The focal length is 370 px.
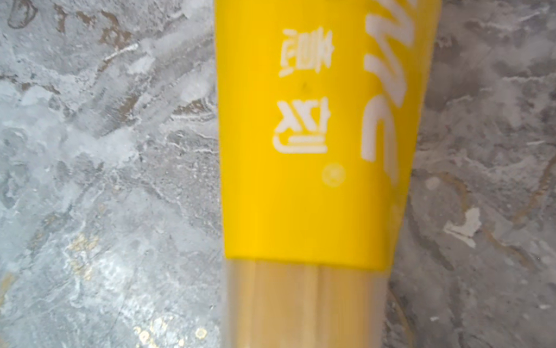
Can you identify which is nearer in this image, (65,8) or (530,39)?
(530,39)

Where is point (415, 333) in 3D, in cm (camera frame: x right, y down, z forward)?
(5.0, 5.5, 12.8)

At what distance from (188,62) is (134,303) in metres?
0.092

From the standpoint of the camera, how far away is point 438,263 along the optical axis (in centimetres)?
13.1

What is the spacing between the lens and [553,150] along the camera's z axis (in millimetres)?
132

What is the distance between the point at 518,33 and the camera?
0.139 m

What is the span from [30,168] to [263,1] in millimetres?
132

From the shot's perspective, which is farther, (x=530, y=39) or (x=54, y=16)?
(x=54, y=16)

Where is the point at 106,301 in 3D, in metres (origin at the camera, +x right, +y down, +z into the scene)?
(-0.068, 0.048, 0.142)

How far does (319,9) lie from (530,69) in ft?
0.360

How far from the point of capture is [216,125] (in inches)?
5.77

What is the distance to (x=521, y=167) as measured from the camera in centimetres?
13.2

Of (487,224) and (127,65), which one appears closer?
(487,224)

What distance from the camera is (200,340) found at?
0.445 feet

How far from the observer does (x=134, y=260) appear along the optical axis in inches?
5.61

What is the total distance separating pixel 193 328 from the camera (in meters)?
0.137

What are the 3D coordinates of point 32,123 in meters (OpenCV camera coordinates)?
(-0.103, -0.019, 0.155)

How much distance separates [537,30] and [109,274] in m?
0.185

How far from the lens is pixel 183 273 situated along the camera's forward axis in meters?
0.140

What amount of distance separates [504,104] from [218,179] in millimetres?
111

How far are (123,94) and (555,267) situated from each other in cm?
17.5
